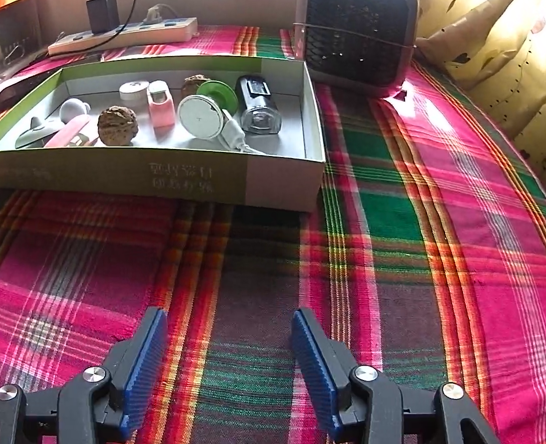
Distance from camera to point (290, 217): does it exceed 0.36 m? no
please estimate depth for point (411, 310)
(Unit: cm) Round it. Estimated at 14 cm.
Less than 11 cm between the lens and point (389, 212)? no
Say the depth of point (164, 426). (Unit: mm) It's roughly 91 mm from the lens.
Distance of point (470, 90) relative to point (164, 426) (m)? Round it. Estimated: 0.67 m.
